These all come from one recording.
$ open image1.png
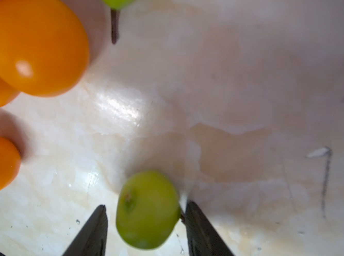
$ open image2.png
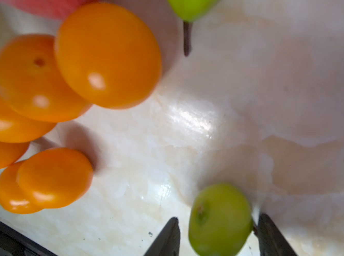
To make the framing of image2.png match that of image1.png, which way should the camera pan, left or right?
Right.
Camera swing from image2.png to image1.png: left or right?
Right.
